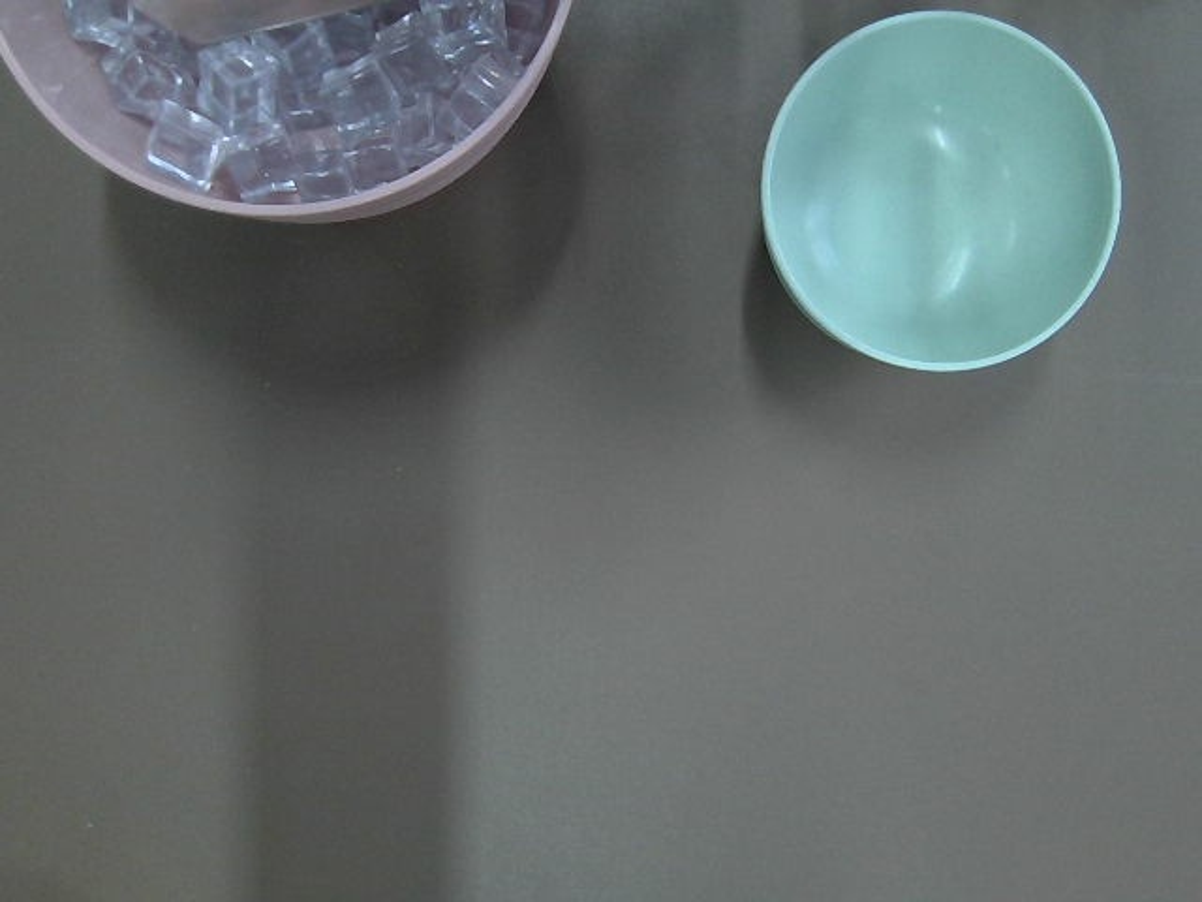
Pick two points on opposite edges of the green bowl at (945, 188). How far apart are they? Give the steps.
True size ≈ 13.7 cm
Edges: (763, 190), (1120, 190)
Apparent size = 1120 - 763 = 357 px
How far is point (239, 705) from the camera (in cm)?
37.4
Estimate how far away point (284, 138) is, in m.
0.324
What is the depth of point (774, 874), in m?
0.380
